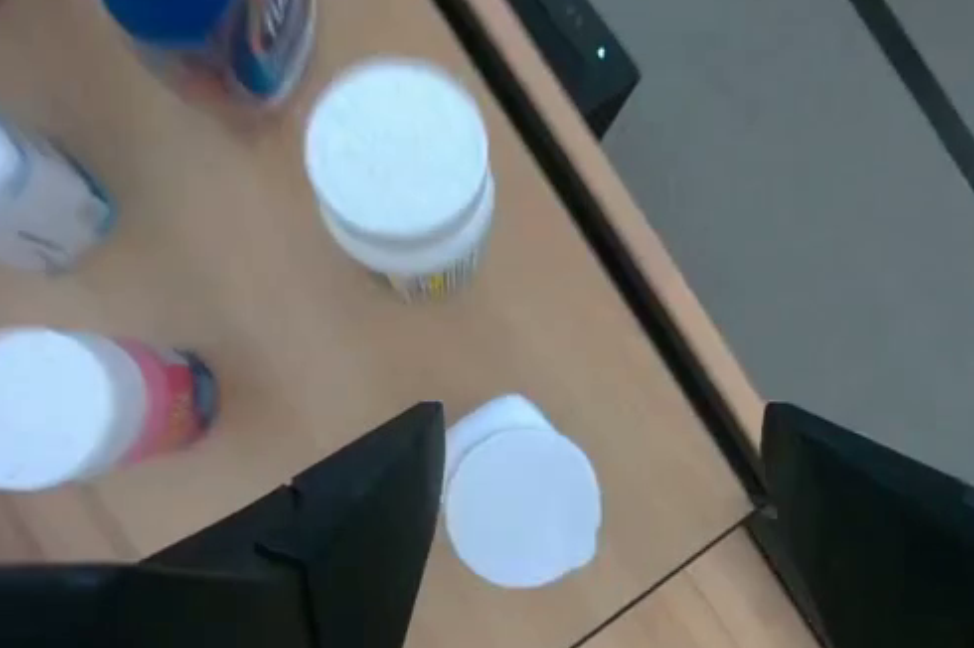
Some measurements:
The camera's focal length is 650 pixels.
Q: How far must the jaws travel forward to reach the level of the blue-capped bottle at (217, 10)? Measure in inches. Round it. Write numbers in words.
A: four inches
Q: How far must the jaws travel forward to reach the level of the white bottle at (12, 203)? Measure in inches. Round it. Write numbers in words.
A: three inches
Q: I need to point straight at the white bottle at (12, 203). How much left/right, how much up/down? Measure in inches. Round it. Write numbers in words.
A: left by six inches and up by one inch
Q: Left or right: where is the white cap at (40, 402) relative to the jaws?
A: left
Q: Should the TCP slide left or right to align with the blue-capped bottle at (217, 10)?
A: left
